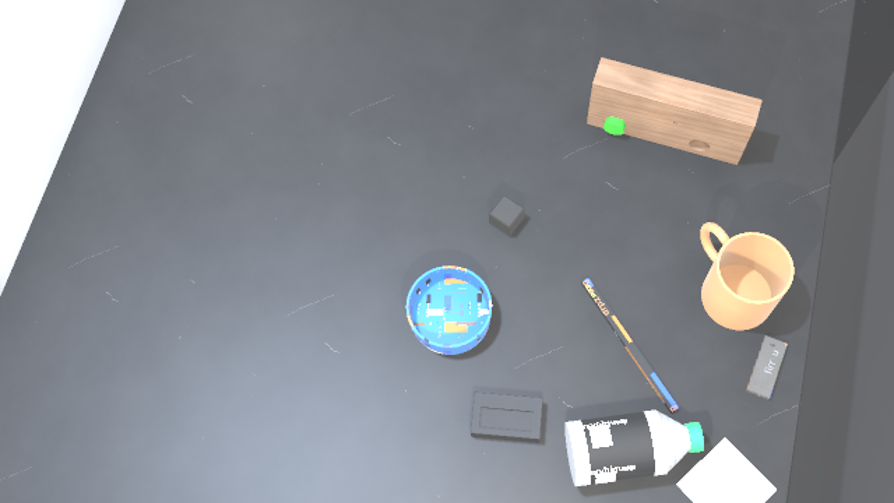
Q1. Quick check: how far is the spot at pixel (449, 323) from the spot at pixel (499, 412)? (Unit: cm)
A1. 11.6

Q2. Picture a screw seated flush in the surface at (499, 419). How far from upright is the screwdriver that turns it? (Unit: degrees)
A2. 0

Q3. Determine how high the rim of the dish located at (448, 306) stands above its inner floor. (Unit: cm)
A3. 2.9

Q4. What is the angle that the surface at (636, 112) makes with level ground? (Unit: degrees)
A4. 90

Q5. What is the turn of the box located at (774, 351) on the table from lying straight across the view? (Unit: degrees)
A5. 67

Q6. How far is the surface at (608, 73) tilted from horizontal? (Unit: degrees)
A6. 0

